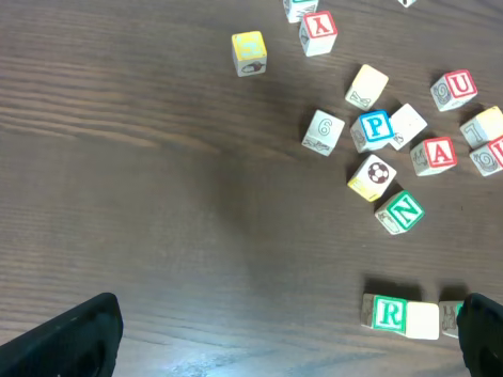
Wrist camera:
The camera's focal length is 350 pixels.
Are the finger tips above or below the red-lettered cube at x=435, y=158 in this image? Below.
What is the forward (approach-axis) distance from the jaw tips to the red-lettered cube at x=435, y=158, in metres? About 0.248 metres.
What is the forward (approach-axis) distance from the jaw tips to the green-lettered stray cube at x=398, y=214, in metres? About 0.210 metres.
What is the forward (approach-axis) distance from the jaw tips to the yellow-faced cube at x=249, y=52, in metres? About 0.295 metres.
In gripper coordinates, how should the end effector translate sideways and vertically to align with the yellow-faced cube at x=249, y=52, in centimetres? 3.7 centimetres to the left, 4.6 centimetres up.
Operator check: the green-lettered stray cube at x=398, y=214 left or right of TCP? Right.
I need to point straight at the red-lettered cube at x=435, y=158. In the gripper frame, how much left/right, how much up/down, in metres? 0.145 metres to the right, 0.047 metres down.
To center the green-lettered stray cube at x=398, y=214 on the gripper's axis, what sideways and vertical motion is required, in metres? 0.104 metres to the right, 0.087 metres down.
